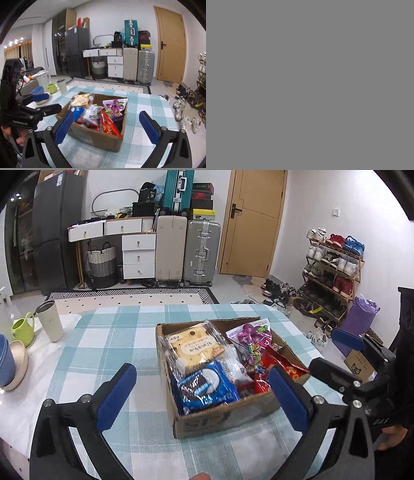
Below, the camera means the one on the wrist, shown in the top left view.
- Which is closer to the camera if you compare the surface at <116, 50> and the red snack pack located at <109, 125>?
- The red snack pack located at <109, 125> is in front.
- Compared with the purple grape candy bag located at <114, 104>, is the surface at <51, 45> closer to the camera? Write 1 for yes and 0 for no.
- 0
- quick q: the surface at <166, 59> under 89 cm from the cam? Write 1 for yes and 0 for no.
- 0
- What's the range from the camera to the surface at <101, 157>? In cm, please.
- The surface at <101, 157> sits about 19.8 cm away.
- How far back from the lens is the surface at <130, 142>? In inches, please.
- I'd estimate 9.6 in.
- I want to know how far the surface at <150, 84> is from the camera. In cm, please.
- 182.4 cm or so.
